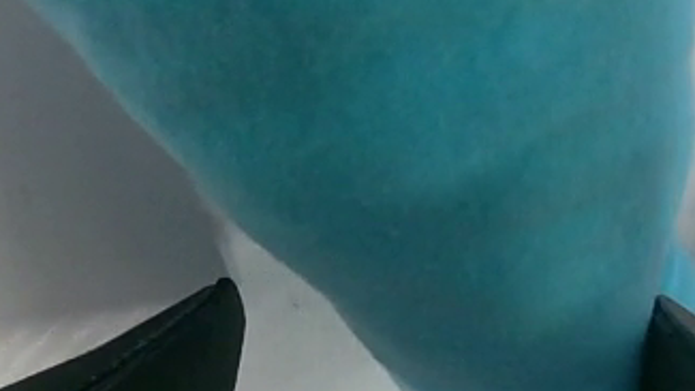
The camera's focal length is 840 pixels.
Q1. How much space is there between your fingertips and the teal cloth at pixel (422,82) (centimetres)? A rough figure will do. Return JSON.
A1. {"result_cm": 6}

